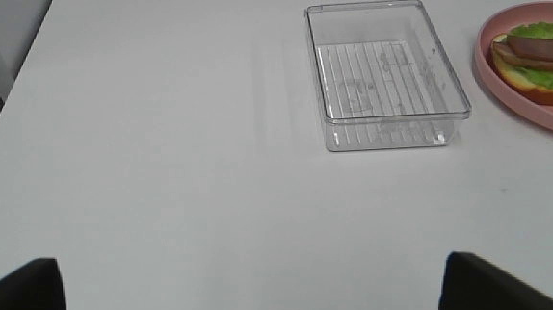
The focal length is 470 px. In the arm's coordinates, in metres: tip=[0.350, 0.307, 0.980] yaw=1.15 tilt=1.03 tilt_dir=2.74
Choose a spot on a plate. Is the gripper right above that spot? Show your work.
Plate: pixel (547, 116)
Going straight down, the gripper lands: below the image
Error right in the image ≈ 0.281 m
Error up in the image ≈ 0.268 m
Image right, in the arm's axes = (cos(yaw), sin(yaw)) = (cos(1.15), sin(1.15)) = (0.408, 0.913)
Image up, in the arm's axes = (-sin(yaw), cos(yaw)) = (-0.913, 0.408)
Move = error right × image right + error up × image up = 0.281 × (0.408, 0.913) + 0.268 × (-0.913, 0.408) = (-0.130, 0.366) m
Target = tip + move = (0.350, 0.307) + (-0.130, 0.366) = (0.220, 0.673) m
Distance to move = √((-0.130)² + 0.366²) = 0.388 m
Lined up (within 0.02 m)? 0.388 ≥ 0.02, so no
